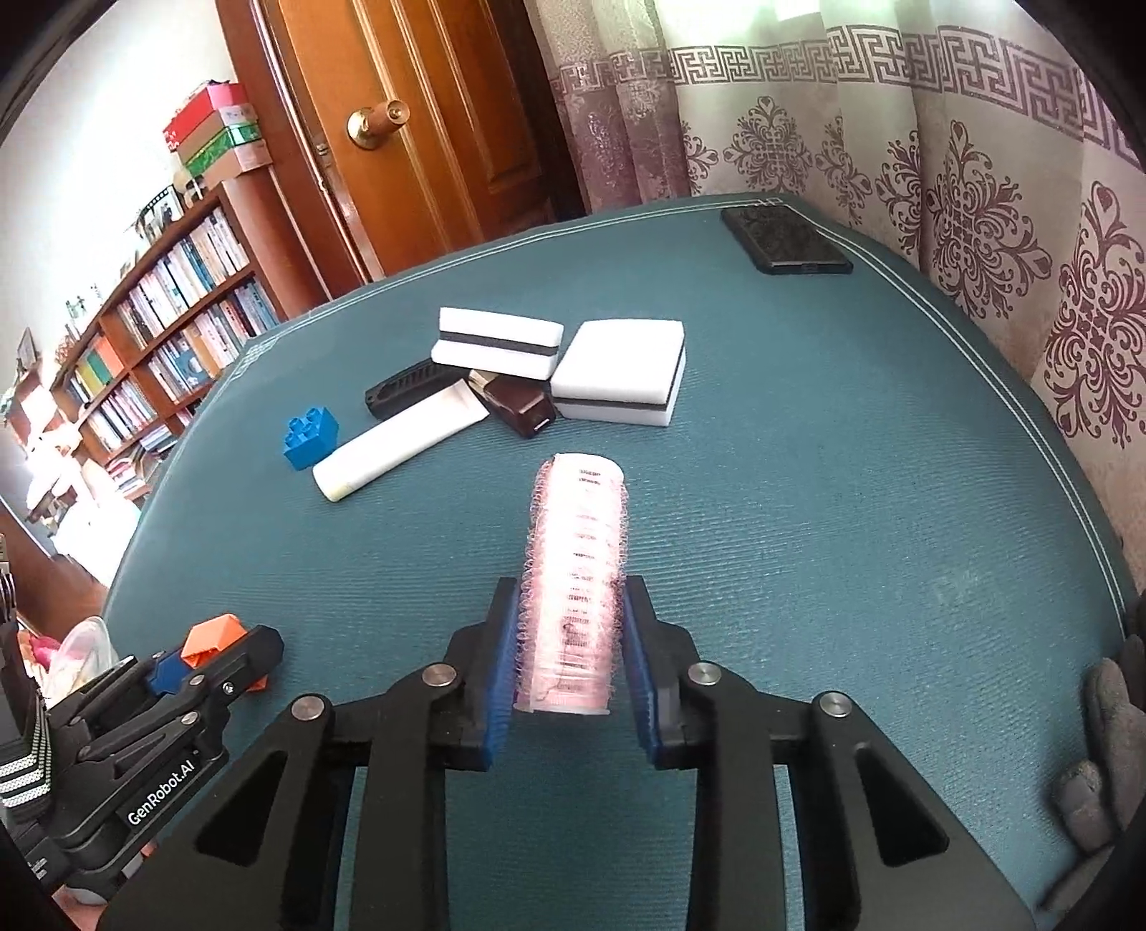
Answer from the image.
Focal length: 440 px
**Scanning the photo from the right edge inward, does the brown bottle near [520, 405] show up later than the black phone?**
yes

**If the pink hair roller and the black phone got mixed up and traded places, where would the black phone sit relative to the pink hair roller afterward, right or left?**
left

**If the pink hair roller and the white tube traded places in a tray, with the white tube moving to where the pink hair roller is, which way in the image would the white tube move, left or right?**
right

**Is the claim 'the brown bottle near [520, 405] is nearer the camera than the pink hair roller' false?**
yes

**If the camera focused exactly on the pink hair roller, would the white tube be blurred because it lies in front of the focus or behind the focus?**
behind the focus

